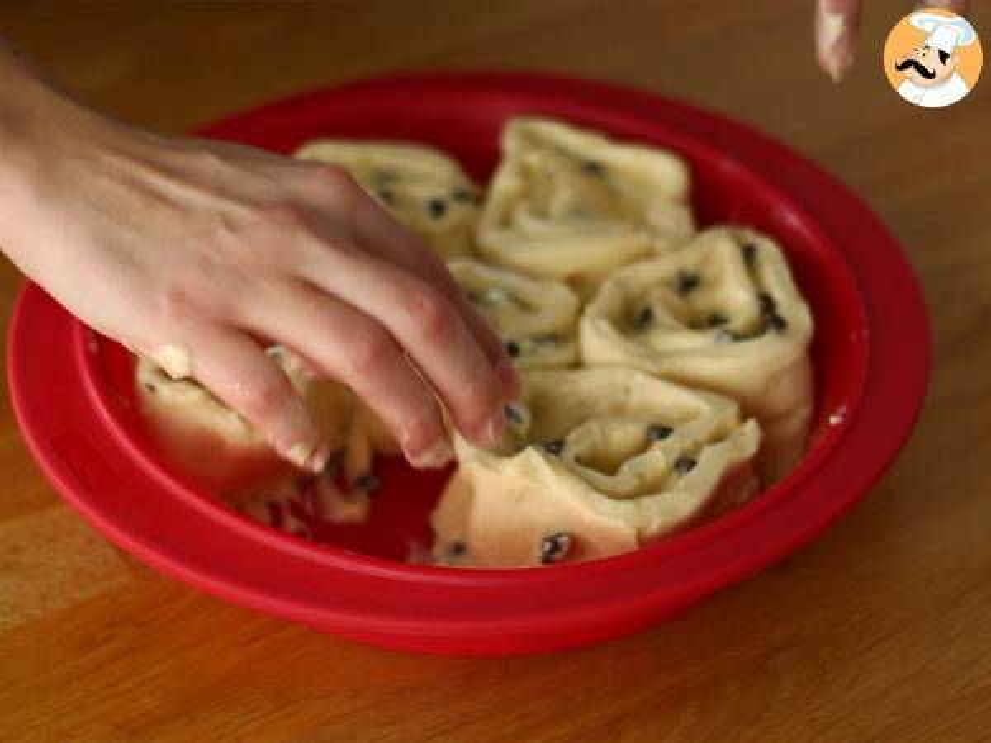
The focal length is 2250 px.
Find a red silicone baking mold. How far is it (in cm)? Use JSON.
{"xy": [372, 555], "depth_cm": 66.4}
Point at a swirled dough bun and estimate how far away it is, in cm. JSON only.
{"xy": [593, 469], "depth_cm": 66.8}
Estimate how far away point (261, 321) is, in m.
0.588
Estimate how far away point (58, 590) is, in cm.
65.6
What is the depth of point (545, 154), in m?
0.776
